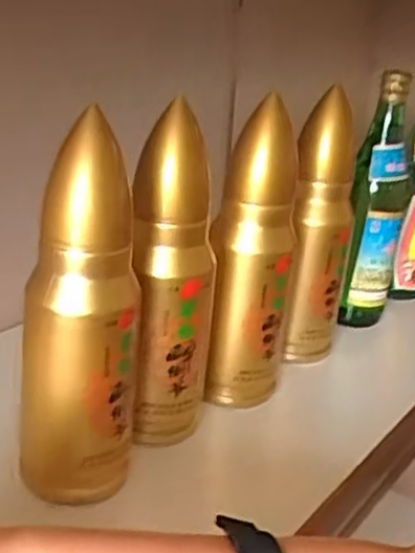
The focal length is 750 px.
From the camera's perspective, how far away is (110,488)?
1.601 feet

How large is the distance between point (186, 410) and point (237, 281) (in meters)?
0.106

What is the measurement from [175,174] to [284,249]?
4.65 inches

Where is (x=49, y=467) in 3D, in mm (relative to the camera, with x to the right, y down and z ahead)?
(-98, 119, 464)

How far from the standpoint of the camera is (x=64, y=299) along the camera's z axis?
0.439m

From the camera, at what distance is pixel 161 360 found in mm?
526

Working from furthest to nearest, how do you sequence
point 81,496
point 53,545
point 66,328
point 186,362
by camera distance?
1. point 186,362
2. point 81,496
3. point 66,328
4. point 53,545

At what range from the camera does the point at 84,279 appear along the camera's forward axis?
434 millimetres

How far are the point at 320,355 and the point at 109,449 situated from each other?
0.963ft

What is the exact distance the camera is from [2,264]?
1.042m

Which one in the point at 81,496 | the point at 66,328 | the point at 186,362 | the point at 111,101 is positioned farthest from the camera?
the point at 111,101

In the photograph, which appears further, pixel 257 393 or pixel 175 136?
pixel 257 393

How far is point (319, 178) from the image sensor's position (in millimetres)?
658

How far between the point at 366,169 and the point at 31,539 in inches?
20.25

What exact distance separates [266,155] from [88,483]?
0.891 ft

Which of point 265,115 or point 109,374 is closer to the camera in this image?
point 109,374

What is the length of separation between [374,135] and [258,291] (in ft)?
0.822

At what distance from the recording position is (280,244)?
58.1cm

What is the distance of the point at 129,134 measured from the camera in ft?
3.866

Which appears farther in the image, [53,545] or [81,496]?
[81,496]

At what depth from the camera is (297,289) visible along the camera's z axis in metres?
0.674

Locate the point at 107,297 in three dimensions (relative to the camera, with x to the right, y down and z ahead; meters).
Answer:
(-0.060, 0.013, 0.445)

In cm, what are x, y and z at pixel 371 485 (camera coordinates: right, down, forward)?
(12.9, 16.5, 60.2)
